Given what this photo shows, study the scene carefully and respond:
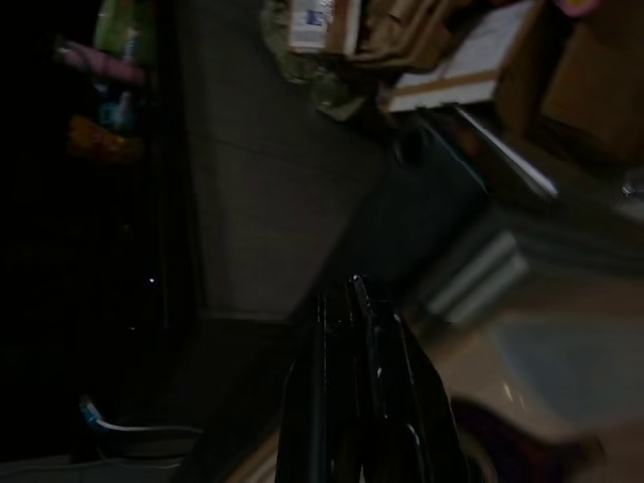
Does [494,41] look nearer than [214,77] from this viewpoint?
Yes

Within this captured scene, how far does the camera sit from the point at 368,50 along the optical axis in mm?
855

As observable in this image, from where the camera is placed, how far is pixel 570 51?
605mm

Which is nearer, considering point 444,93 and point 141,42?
point 444,93

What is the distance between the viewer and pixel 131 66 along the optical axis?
4.203 ft

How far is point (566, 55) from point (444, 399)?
2.330ft

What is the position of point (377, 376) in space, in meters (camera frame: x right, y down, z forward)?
(0.010, 0.024, 0.071)

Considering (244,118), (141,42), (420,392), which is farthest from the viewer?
(141,42)

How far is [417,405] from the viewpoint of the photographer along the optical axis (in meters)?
0.068

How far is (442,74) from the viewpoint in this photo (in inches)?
26.79

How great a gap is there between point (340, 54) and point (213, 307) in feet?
2.064

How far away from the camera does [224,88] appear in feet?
3.236

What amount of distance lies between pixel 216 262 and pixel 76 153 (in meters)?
0.801

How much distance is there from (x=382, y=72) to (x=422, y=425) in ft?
3.099

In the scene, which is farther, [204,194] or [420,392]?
[204,194]

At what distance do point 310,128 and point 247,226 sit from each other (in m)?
0.453

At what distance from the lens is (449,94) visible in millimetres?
647

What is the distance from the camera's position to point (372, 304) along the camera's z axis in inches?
3.53

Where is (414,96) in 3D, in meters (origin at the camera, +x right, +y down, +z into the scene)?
(0.158, -0.255, 0.706)

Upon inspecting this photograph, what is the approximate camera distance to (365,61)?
0.835 metres

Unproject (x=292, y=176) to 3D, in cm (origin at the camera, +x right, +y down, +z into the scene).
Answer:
(-7.0, -14.3, 88.9)

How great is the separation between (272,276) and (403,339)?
60.4 centimetres

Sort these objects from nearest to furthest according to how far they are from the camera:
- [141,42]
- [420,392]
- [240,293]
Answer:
[420,392] < [240,293] < [141,42]
